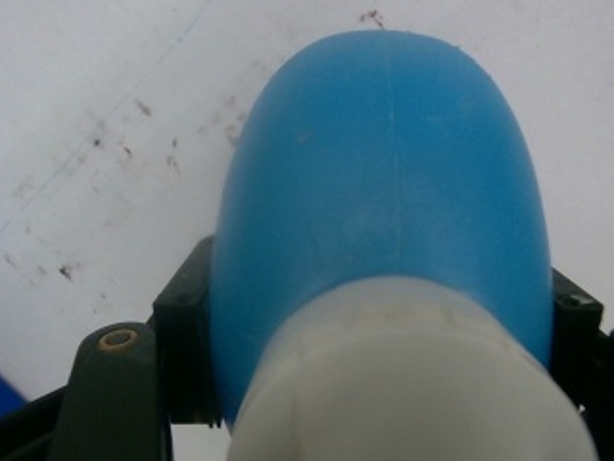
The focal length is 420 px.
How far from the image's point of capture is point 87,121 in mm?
217

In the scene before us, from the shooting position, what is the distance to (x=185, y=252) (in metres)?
0.230

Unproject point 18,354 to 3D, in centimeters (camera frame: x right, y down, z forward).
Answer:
(-17.2, 7.4, 24.9)

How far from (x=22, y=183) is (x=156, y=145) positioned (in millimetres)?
79

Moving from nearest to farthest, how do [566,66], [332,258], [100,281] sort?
[332,258] → [566,66] → [100,281]

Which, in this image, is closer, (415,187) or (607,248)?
(415,187)

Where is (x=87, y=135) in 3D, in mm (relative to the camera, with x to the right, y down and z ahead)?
(-115, -50, 219)

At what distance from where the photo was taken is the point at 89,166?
22.2 centimetres

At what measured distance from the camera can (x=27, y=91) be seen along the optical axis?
216 mm

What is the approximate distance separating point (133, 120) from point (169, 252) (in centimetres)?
7.2

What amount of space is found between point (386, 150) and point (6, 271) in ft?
0.816

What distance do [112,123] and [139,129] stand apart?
1.4 cm

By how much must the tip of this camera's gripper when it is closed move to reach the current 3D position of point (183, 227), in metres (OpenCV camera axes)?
(-0.078, -0.009, 0.114)

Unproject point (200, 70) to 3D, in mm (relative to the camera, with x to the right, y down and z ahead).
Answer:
(-53, -80, 209)

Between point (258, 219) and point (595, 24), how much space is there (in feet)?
0.697

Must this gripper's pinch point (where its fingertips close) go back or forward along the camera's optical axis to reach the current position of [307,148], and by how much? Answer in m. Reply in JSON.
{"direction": "back", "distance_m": 0.035}

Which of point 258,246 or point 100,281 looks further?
point 100,281

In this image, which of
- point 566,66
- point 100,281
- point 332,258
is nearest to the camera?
point 332,258

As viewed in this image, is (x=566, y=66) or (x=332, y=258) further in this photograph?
(x=566, y=66)

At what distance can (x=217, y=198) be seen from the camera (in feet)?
0.731

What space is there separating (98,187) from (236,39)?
107mm

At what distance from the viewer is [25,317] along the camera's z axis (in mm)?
243

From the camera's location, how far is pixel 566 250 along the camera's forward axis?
0.721ft

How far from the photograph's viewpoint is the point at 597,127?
206 mm

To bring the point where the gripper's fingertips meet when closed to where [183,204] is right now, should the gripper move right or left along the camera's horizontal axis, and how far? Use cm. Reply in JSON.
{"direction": "left", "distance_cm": 7.8}

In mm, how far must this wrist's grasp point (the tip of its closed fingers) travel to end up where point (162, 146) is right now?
145

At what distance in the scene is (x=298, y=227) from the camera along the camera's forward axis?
74 millimetres
